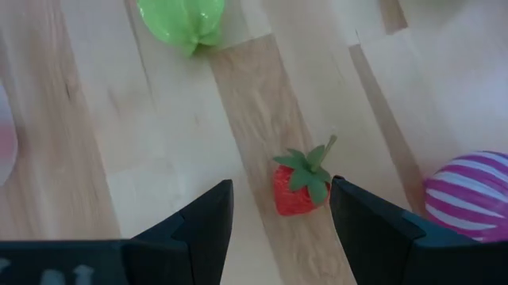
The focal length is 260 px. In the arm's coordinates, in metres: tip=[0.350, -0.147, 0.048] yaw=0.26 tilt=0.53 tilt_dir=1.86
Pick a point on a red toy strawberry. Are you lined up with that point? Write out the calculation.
Red toy strawberry: pixel (302, 180)
Spot straight below the gripper: (276, 190)
Offset right in the picture ≈ 0.013 m
Offset up in the picture ≈ 0.004 m
Picture right, in the arm's axes = (cos(yaw), sin(yaw)) = (cos(0.26), sin(0.26)) = (0.966, 0.257)
Picture up, in the arm's axes = (-sin(yaw), cos(yaw)) = (-0.257, 0.966)
Move = offset right * picture right + offset up * picture up = 0.013 * (0.966, 0.257) + 0.004 * (-0.257, 0.966) = (0.012, 0.007) m
Goal = tip + move = (0.350, -0.147) + (0.012, 0.007) = (0.362, -0.140) m
Distance to move = sqrt(0.012^2 + 0.007^2) = 0.014 m
Lined up (within 0.02 m)? 0.014 < 0.02, so yes
